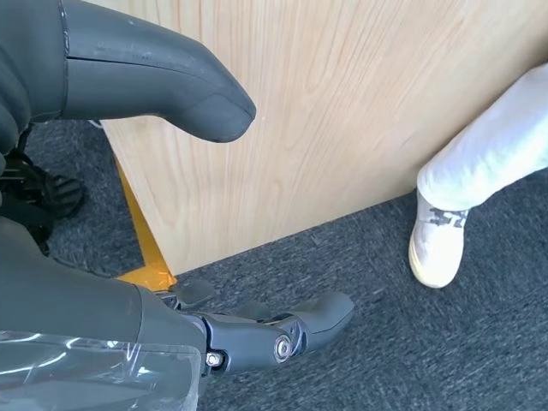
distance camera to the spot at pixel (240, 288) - 27 in
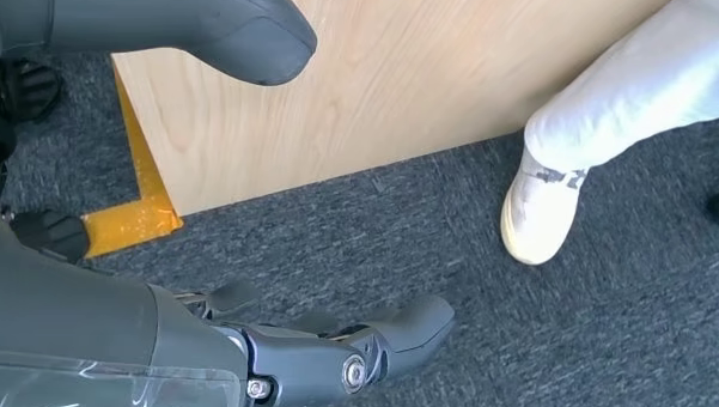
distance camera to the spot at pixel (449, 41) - 17 in
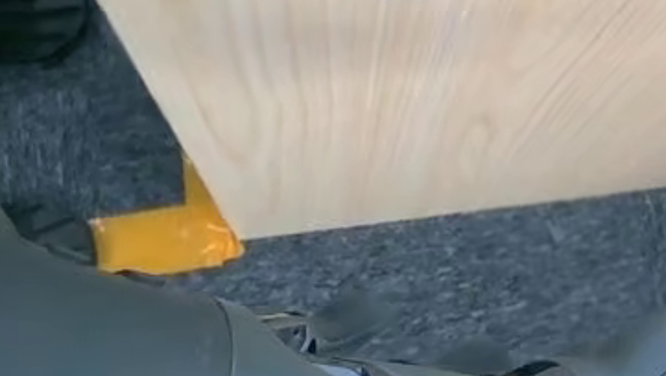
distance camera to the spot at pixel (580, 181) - 26 in
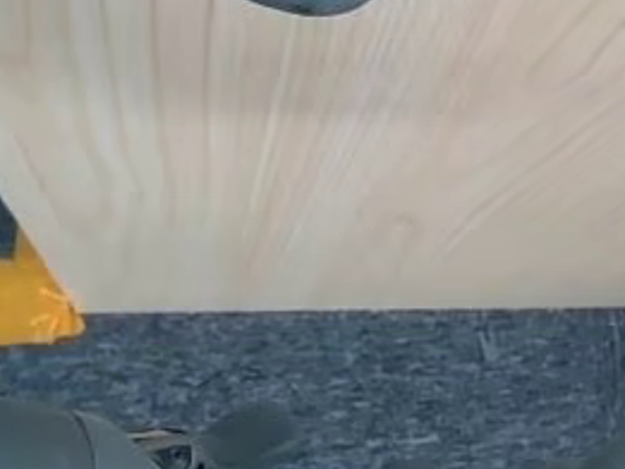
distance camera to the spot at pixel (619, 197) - 18 in
